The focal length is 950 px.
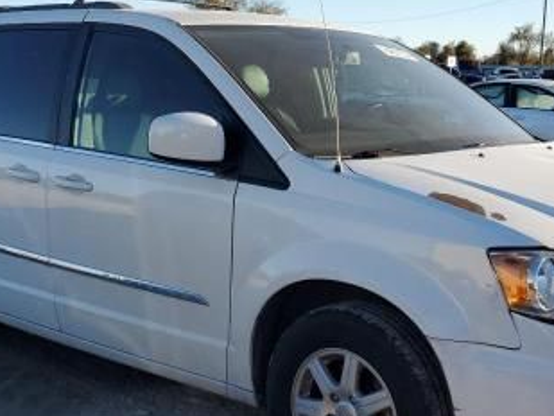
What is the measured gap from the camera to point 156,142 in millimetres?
3741

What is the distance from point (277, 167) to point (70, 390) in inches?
76.9

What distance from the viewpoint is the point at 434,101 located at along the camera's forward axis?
182 inches

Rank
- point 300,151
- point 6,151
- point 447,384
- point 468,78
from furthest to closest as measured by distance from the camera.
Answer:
1. point 468,78
2. point 6,151
3. point 300,151
4. point 447,384

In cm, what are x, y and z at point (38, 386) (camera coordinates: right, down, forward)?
(-125, 93, 495)

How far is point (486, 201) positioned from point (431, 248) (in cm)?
30

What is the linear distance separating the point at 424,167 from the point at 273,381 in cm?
101

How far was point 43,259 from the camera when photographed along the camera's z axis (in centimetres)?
462

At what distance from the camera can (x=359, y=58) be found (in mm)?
4607

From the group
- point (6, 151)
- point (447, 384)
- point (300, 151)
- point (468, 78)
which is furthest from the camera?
point (468, 78)

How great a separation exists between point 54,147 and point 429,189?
1.98m

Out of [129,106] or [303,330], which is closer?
[303,330]

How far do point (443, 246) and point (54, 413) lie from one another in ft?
7.66

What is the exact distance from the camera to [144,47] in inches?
170

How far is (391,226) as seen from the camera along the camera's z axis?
10.8 ft

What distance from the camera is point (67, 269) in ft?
14.7

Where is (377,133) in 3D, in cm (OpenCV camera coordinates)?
(43, -32, 407)

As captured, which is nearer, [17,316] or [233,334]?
[233,334]

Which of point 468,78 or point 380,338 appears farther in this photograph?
point 468,78

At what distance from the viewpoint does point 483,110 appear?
483cm

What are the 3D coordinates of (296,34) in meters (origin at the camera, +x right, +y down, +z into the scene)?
(0.09, -0.82, 4.59)

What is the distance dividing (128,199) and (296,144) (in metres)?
0.85

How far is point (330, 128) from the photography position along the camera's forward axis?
397 cm
